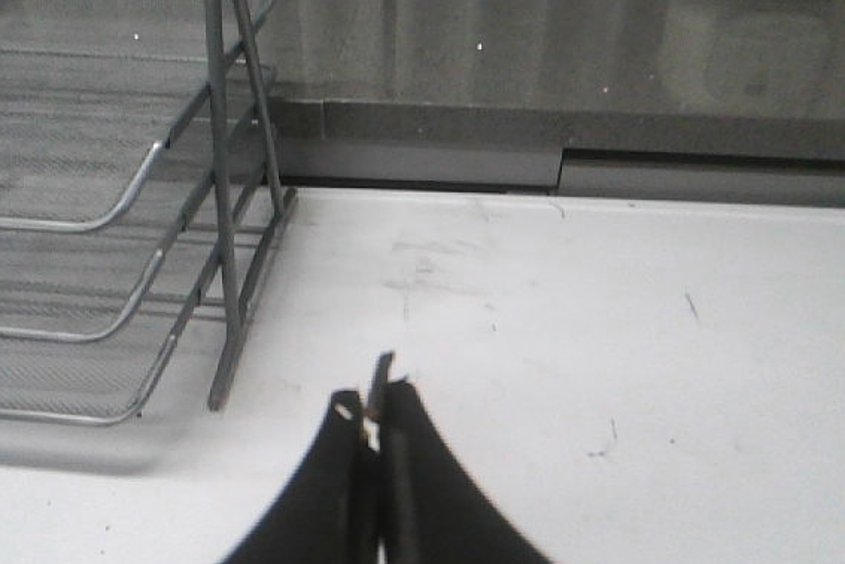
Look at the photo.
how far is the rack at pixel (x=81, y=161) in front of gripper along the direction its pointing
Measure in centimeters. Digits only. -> 32.7
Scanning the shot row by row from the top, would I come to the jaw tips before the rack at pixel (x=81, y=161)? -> no
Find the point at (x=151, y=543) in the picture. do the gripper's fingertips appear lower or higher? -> higher
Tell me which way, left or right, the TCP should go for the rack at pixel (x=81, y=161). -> left
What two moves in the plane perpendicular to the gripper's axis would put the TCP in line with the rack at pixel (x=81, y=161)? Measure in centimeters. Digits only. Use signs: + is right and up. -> [-17.3, -3.8]
